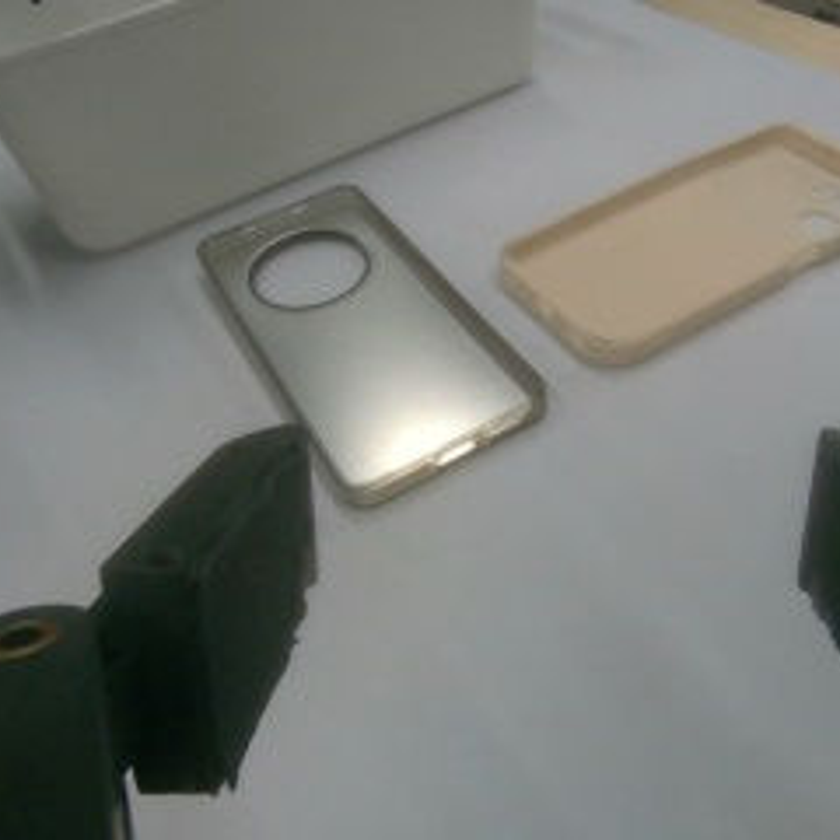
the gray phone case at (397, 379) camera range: 0.28 m
